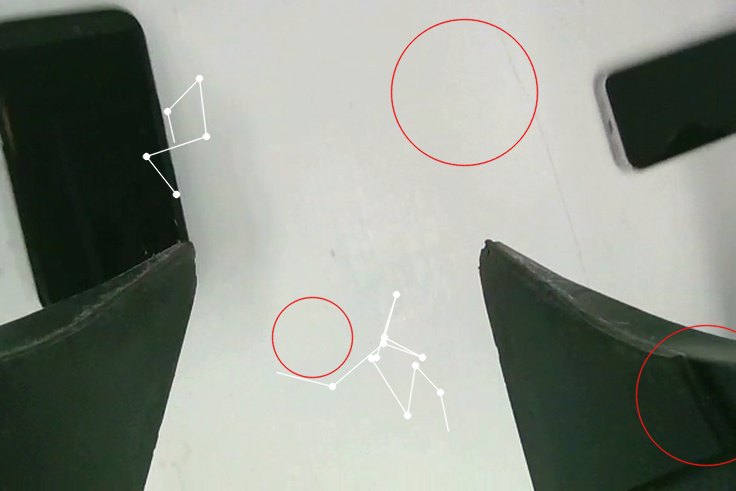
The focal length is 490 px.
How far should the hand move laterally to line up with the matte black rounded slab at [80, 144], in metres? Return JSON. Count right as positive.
{"right_m": -0.132}
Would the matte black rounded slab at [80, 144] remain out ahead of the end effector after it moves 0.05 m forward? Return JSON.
{"value": true}
